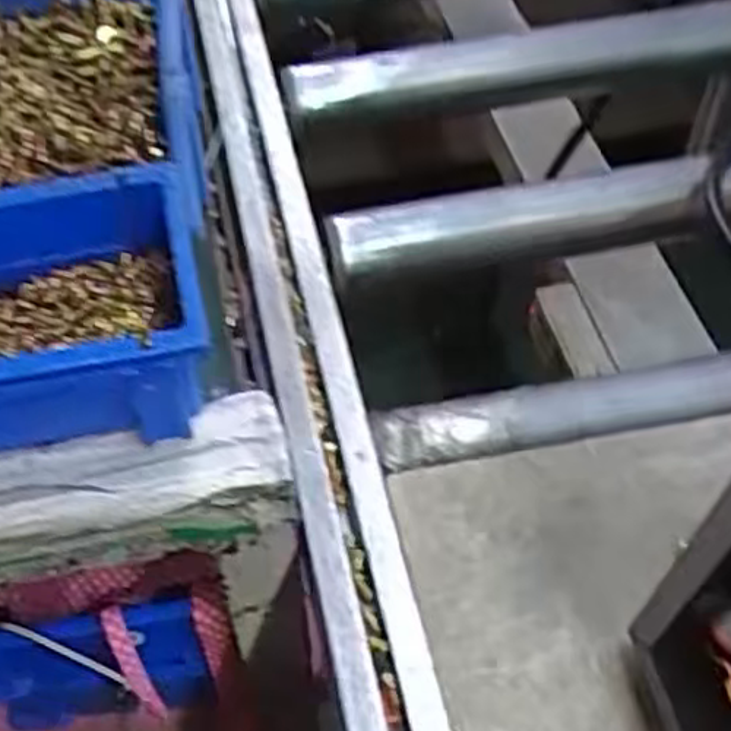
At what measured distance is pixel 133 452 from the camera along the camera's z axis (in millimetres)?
422

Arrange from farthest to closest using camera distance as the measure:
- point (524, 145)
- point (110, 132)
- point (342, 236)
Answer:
point (524, 145) → point (342, 236) → point (110, 132)

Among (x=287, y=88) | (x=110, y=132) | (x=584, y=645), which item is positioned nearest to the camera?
(x=584, y=645)

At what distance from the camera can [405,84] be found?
0.672 meters

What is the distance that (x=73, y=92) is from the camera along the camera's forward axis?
526 millimetres

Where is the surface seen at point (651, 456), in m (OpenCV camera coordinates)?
(0.132, 0.043, 0.452)

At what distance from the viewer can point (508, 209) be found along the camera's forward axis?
583 mm

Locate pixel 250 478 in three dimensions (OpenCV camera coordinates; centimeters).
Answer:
(-4.9, 4.9, 40.9)

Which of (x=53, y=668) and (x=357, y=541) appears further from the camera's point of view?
(x=53, y=668)

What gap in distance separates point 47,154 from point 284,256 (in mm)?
137

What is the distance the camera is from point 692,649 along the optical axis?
0.365 metres

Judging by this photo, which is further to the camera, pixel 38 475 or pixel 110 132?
pixel 110 132

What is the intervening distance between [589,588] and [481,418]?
0.106 m

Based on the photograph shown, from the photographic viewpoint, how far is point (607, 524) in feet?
1.417

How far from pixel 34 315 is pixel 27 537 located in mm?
107

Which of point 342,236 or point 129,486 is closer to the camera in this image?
point 129,486

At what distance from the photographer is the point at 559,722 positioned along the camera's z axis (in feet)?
1.223

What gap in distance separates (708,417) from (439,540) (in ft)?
0.482

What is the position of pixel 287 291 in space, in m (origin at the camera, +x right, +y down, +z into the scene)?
(-0.043, -0.041, 0.529)

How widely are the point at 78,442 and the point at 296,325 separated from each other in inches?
5.58

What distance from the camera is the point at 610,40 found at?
0.696 metres

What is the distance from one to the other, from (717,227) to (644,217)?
0.043 meters

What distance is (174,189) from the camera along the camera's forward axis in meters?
0.427
